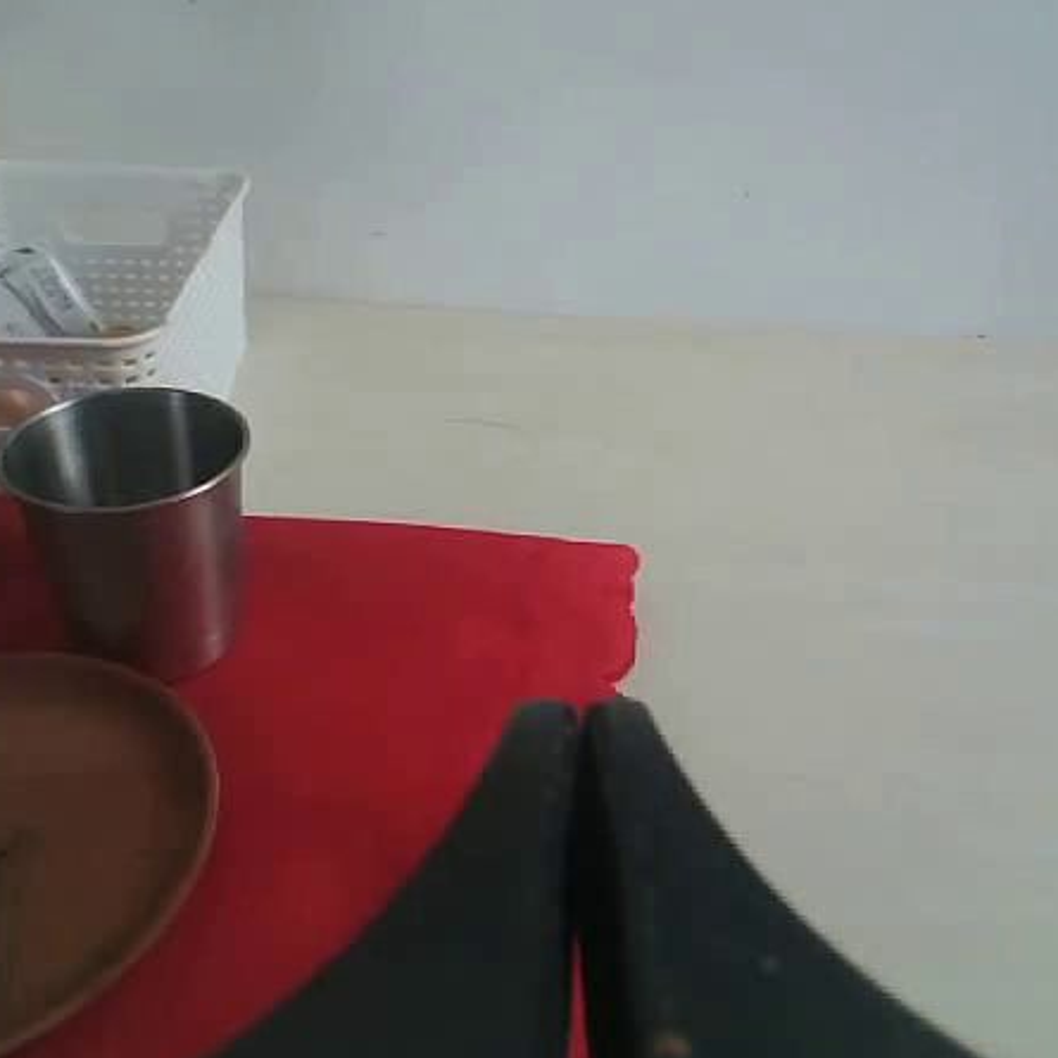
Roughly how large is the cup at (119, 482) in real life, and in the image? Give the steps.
Real span ~ 9.2 cm
Endpoints: (110, 656), (125, 388)
Span in the image = sqrt((125 - 110)**2 + (656 - 388)**2) = 268 px
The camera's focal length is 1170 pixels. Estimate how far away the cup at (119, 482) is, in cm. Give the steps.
Distance from the camera = focal length * real span / span in the image = 1170 * 9.2 / 268 = 40.2 cm
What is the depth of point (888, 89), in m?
0.613
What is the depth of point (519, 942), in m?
0.074
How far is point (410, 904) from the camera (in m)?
0.079
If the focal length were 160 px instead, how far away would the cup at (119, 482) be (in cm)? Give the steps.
Distance from the camera = focal length * real span / span in the image = 160 * 9.2 / 268 = 5.5 cm
